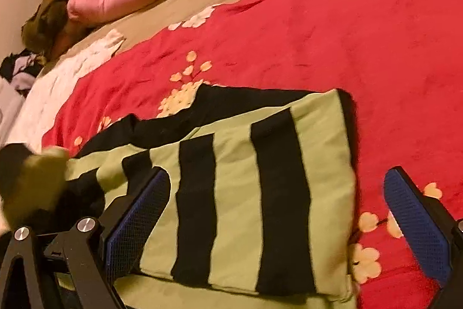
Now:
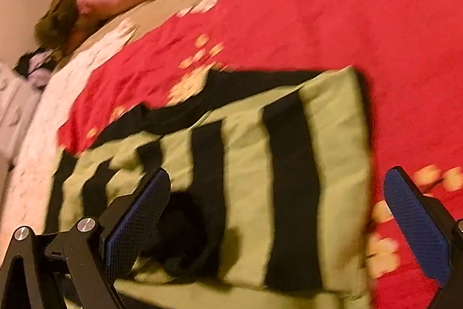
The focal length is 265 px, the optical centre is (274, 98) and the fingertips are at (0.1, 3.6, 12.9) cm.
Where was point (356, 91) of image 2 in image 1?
[342, 112]
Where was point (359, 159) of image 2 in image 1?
[344, 175]
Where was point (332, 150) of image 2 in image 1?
[320, 166]
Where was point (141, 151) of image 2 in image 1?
[127, 163]
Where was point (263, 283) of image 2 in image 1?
[255, 290]
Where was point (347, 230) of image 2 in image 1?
[335, 240]
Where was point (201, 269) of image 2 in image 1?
[191, 277]
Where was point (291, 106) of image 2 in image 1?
[282, 123]
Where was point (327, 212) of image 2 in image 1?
[315, 223]
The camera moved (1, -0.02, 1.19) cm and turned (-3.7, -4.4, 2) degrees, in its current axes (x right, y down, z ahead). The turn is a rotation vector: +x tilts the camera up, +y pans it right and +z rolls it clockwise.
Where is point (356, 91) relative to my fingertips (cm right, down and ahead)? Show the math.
Same point in image 1: (342, 112)
Lens distortion: small
Corrected for the turn = (342, 112) rotated by (3.7, 4.4, -2) degrees = (364, 92)
Parallax in x = 364 - 356 = 8 px, too small to triangulate
Depth by eye: about 19.9 cm
Right of the camera: about 6.4 cm
Down from the camera: about -0.5 cm
Offset = (right, down, depth) - fingertips = (6.4, -0.5, 19.9) - (0.1, 3.6, 12.9) = (6.3, -4.1, 7.0) cm
Between the fingers? no
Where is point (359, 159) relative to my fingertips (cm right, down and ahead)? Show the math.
Same point in image 1: (344, 175)
Lens distortion: small
Corrected for the turn = (344, 175) rotated by (3.7, 4.4, -2) degrees = (367, 156)
Parallax in x = 367 - 359 = 8 px, too small to triangulate
Depth by eye: about 17.4 cm
Right of the camera: about 5.9 cm
Down from the camera: about 4.2 cm
Offset = (right, down, depth) - fingertips = (5.9, 4.2, 17.4) - (0.1, 3.6, 12.9) = (5.8, 0.6, 4.5) cm
Between the fingers? no
